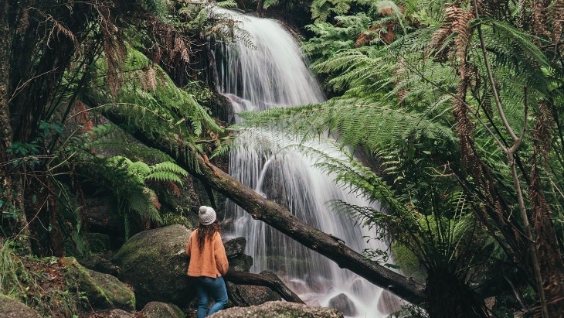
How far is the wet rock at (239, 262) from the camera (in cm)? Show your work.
Edges: (228, 262), (253, 262)
Real size ≈ 29.2 cm
Size in the image = 253 − 228 = 25 px
Focal length ≈ 500 px
Depth = focal length × real size ÷ size in the image = 500 × 29.2 ÷ 25 = 584.0 cm
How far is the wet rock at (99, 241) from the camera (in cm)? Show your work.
Edges: (86, 244), (109, 243)
Real size ≈ 26.1 cm
Size in the image = √((109 − 86)² + (244 − 243)²) = 23 px
Depth = focal length × real size ÷ size in the image = 500 × 26.1 ÷ 23 = 567.4 cm
